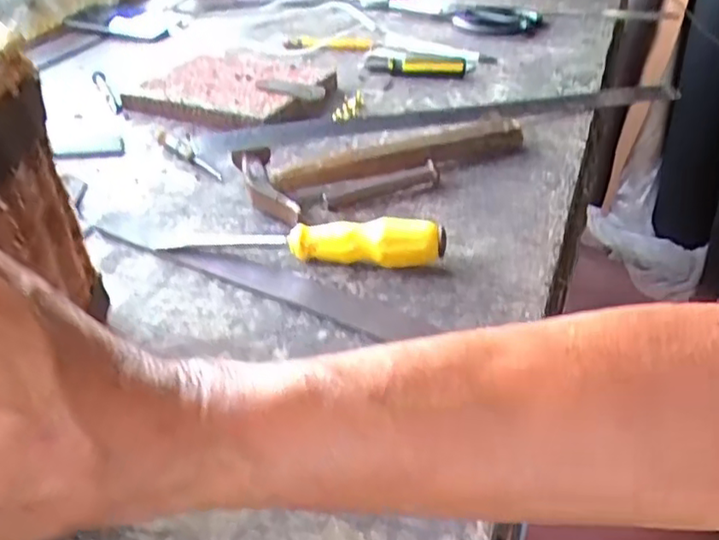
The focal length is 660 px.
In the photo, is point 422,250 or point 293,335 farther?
point 422,250

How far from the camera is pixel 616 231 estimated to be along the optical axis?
6.611 feet

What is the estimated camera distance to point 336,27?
0.95 meters

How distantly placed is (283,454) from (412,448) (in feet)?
0.12

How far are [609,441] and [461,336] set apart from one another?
0.192ft

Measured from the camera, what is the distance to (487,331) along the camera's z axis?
0.776 ft

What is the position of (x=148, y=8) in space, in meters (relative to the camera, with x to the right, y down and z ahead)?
(-0.395, -0.487, 1.230)

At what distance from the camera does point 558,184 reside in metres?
0.54

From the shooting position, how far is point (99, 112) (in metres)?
0.70

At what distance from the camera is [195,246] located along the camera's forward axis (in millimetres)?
473

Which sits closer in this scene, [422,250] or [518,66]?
[422,250]

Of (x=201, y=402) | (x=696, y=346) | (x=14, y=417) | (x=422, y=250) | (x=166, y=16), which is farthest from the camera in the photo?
(x=166, y=16)

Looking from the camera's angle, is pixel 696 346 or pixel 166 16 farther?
pixel 166 16

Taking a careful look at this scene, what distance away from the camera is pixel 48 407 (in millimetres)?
148

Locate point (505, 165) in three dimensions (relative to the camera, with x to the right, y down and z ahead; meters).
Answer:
(0.126, -0.090, 0.567)

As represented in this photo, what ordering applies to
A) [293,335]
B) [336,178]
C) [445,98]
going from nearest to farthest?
[293,335]
[336,178]
[445,98]

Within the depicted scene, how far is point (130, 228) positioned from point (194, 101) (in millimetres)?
213

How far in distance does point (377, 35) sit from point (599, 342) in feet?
2.61

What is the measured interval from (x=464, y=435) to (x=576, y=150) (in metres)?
0.45

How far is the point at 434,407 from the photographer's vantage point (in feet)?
0.65

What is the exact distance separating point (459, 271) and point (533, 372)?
23.2 cm

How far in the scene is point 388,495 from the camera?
197 mm

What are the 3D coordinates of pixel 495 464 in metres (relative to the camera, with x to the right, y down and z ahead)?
(0.041, 0.059, 0.200)
